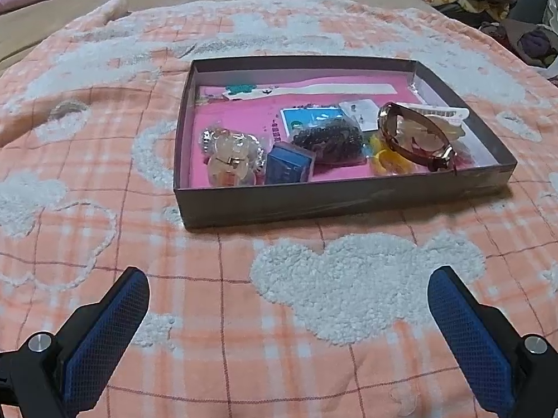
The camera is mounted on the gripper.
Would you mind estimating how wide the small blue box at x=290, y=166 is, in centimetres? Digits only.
3.5
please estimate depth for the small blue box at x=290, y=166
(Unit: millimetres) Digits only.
243
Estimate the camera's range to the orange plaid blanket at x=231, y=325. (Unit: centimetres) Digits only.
19.8
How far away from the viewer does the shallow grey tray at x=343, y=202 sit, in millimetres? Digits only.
257
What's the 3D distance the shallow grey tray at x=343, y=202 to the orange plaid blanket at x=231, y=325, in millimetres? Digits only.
121
